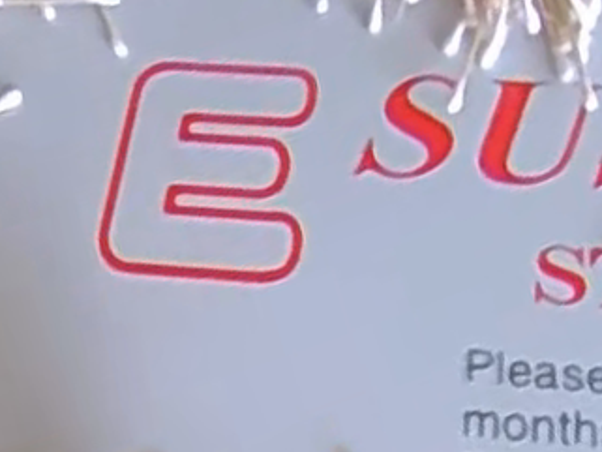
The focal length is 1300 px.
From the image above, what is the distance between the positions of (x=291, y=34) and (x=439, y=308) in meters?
0.128

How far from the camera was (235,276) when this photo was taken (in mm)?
437

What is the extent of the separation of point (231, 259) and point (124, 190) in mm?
46

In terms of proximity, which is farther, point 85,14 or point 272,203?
point 85,14

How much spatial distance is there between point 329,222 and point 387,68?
0.229 feet

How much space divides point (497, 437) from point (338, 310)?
0.066 meters

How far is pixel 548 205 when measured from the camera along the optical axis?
0.443 metres

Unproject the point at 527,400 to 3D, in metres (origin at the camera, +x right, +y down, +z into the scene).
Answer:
(0.071, 0.054, 0.405)

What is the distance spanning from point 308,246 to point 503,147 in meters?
0.078

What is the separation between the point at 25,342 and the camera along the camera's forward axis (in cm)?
43.3

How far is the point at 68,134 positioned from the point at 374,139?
10.9cm

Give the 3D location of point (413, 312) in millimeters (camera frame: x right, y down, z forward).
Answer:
(36, 28, 421)

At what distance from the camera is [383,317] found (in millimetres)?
421

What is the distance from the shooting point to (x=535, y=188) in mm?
448

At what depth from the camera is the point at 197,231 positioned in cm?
44.6

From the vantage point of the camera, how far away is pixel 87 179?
455 mm

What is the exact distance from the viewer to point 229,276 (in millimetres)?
437

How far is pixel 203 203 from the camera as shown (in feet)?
1.483

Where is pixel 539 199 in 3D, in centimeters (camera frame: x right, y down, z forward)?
(8.1, -0.9, 44.5)

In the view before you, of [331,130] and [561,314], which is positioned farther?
[331,130]
